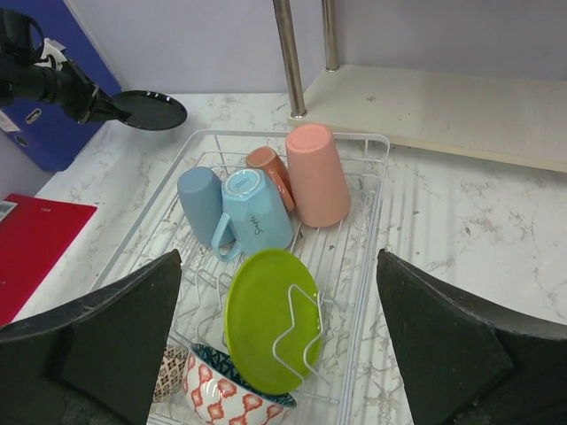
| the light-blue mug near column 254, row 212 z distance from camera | 427 mm |
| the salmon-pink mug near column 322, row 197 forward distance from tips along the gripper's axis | 241 mm |
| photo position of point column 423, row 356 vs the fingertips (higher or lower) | lower |
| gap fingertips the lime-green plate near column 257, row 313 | 228 mm |
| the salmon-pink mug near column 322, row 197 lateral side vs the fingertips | right |
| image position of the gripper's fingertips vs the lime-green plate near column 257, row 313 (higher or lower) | higher |
